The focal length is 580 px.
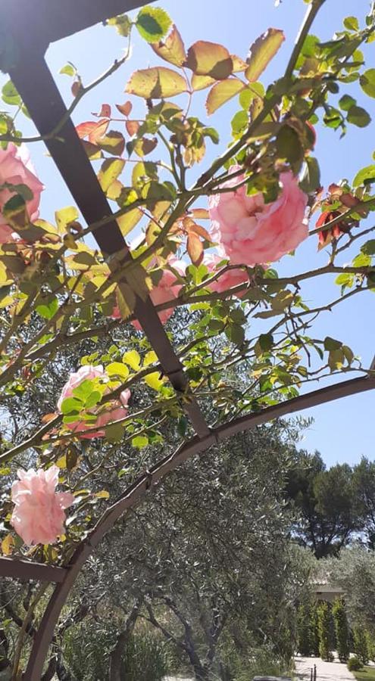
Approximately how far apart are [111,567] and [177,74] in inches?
171

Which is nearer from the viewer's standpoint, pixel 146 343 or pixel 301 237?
pixel 301 237

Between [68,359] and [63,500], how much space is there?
11.4ft

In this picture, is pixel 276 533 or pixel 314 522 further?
pixel 314 522

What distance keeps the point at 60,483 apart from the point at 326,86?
118 centimetres

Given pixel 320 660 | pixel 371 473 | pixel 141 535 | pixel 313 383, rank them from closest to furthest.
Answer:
pixel 313 383, pixel 141 535, pixel 320 660, pixel 371 473

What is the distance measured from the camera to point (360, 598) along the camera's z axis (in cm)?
1503

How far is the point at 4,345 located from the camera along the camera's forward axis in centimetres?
71

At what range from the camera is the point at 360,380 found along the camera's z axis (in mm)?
1016

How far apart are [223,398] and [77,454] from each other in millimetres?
316

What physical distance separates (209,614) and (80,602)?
2.11 m

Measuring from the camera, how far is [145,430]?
1207mm

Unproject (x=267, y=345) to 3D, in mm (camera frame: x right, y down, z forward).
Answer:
(131, 8, 940)

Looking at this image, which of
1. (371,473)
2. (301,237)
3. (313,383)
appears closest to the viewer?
(301,237)

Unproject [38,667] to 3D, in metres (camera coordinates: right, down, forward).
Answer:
(-0.32, 0.70, 1.24)

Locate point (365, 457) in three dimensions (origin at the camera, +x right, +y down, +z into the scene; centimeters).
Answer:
(772, 507, 2506)

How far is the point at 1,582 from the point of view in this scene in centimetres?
410

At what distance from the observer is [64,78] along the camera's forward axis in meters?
0.56

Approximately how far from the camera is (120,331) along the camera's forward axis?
14.0ft

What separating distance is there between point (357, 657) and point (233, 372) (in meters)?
12.1

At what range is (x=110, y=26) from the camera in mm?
512

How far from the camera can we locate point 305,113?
439mm

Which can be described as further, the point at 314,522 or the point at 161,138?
the point at 314,522
